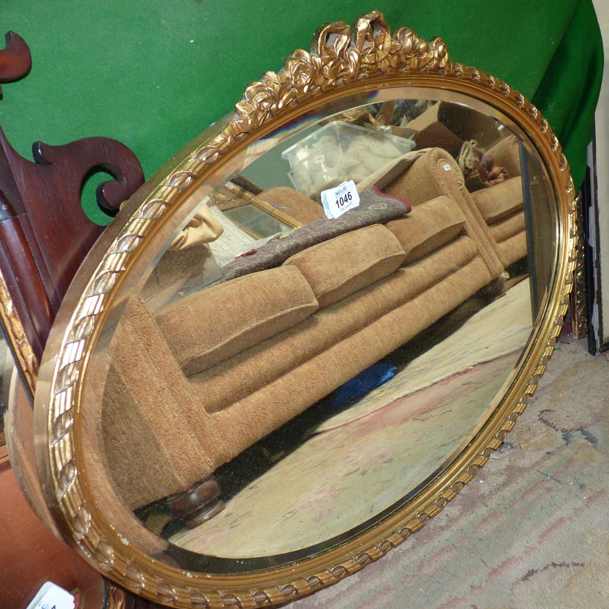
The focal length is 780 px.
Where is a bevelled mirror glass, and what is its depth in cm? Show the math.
Position in the image: (305, 327)
Edges: (106, 571), (500, 84)
Apparent size = sqrt((500 - 106)^2 + (571 - 84)^2) = 626 px
Real size: about 75.9 cm
Distance = focal length * real size / apparent size = 780 * 75.9 / 626 = 94.6 cm
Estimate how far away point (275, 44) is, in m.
0.95
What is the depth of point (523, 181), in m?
1.11
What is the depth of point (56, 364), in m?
0.77
